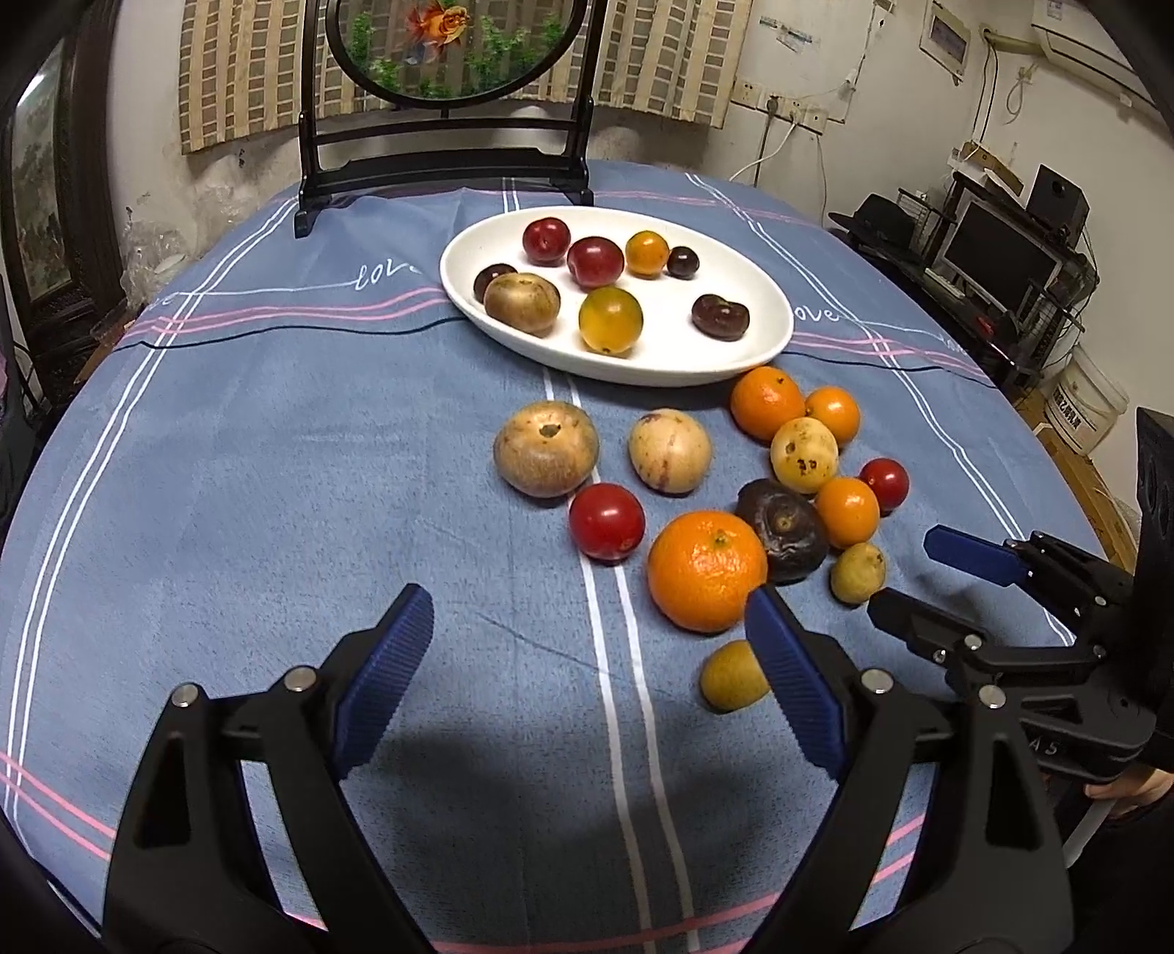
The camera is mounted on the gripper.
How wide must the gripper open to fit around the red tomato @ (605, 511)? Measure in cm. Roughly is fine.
3 cm

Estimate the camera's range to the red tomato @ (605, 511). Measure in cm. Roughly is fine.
17 cm

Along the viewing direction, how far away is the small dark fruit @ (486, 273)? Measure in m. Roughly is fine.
0.27 m

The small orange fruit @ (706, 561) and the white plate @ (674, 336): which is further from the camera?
The white plate

